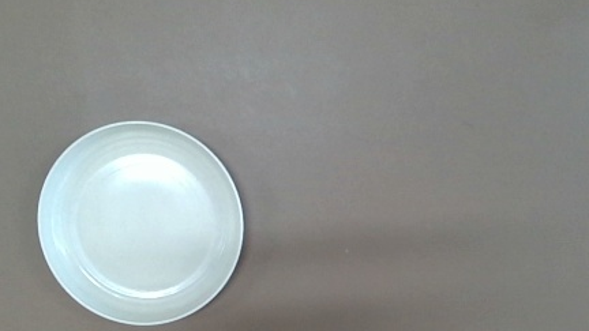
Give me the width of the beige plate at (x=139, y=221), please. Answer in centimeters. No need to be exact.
About 20 centimeters.

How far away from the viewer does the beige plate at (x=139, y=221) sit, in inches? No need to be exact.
Estimated at 21 inches.

